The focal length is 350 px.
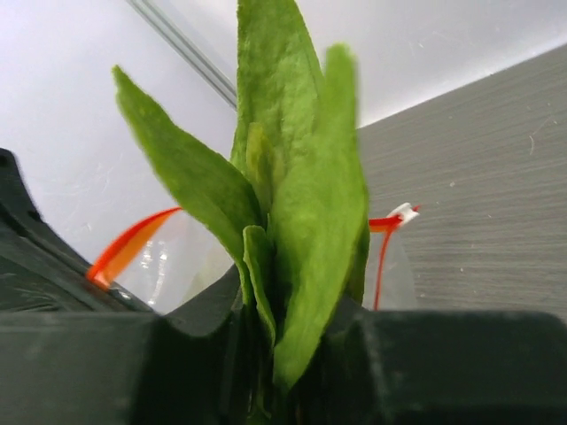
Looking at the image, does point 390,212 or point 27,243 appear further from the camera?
point 390,212

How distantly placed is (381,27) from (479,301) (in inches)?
17.96

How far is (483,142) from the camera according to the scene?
415 mm

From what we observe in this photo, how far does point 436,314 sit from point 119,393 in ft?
0.104

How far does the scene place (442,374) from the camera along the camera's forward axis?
0.102 feet

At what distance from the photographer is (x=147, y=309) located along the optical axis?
5.50 inches

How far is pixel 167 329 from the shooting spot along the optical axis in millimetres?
40

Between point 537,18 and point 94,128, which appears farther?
point 94,128

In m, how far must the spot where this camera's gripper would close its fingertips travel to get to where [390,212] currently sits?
0.340

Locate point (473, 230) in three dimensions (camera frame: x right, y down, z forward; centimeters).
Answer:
(19.1, 1.4, 33.9)

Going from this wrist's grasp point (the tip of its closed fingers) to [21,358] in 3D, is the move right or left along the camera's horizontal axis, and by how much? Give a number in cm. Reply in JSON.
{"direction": "left", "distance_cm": 2.2}

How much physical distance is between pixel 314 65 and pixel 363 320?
10.0cm

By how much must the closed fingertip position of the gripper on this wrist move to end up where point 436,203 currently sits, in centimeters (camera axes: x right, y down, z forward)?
(18.5, -3.3, 25.4)

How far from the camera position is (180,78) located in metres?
0.780

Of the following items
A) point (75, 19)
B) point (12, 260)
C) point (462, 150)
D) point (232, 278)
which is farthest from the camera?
point (75, 19)

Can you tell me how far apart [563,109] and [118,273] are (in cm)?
44.3

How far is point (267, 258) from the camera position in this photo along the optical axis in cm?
10.2

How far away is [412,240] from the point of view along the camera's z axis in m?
0.393

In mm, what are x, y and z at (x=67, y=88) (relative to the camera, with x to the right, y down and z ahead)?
(-401, -242, 654)

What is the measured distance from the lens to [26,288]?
129 millimetres

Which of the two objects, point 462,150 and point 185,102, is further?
point 185,102

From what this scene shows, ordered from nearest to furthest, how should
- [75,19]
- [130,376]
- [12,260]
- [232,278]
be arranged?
1. [130,376]
2. [232,278]
3. [12,260]
4. [75,19]

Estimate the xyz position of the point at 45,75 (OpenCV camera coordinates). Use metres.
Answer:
(-0.430, -0.260, 0.634)

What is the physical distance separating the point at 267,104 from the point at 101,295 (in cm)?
9.5

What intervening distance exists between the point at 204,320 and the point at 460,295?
0.291 metres

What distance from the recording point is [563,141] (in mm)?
332

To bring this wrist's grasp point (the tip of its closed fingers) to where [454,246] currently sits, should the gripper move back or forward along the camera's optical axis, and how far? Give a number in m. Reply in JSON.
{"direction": "forward", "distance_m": 0.194}
